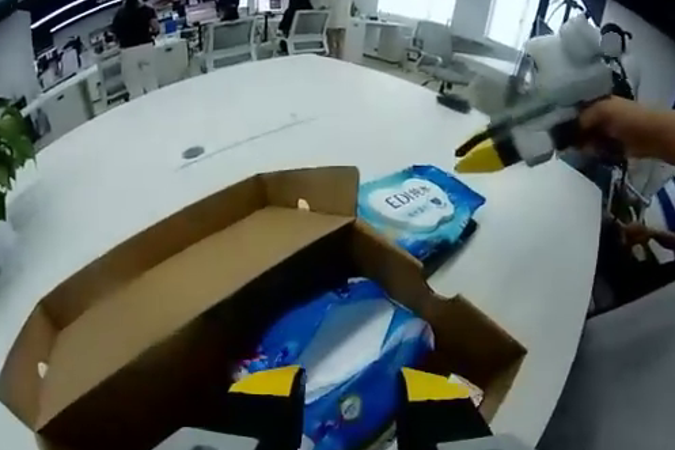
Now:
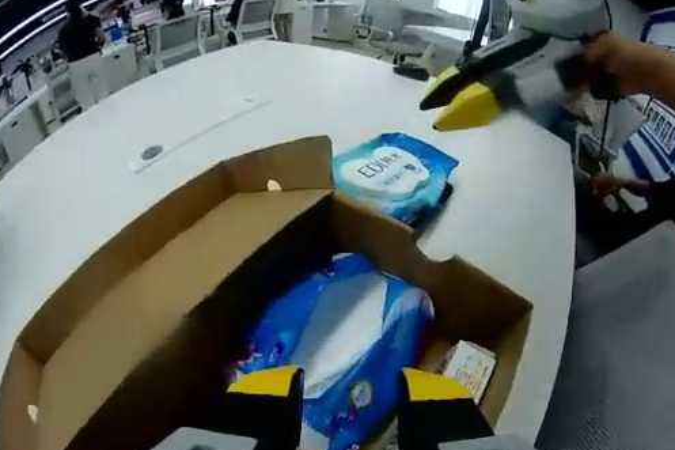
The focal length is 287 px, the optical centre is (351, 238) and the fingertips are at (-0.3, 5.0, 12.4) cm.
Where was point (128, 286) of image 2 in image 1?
[155, 274]
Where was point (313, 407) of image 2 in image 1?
[304, 411]
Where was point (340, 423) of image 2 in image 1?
[326, 430]
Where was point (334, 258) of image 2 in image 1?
[349, 281]
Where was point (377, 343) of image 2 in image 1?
[373, 363]
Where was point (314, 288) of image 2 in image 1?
[323, 307]
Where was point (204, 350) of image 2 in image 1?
[213, 346]
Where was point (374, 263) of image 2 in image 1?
[385, 290]
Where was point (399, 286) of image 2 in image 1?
[405, 315]
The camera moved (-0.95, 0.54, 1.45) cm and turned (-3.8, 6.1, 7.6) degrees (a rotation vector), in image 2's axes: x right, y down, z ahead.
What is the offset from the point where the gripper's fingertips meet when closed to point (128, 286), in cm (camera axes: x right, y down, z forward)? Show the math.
In image 1: (155, 274)
Lens distortion: too large to triangulate
Depth ≈ 18.8 cm
Right of the camera ≈ -19.1 cm
Down from the camera ≈ 4.1 cm
Offset = (right, down, depth) - fingertips = (-19.1, 4.1, 18.8) - (-0.3, 5.0, 12.4) = (-18.8, -0.9, 6.4) cm
Would the fingertips close on that exact spot? no
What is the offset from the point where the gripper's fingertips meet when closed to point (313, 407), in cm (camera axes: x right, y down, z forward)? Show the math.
In image 1: (304, 411)
Lens distortion: too large to triangulate
Depth ≈ 13.4 cm
Right of the camera ≈ -2.1 cm
Down from the camera ≈ 9.1 cm
Offset = (right, down, depth) - fingertips = (-2.1, 9.1, 13.4) - (-0.3, 5.0, 12.4) = (-1.8, 4.1, 1.0) cm
Would the fingertips close on that exact spot? no
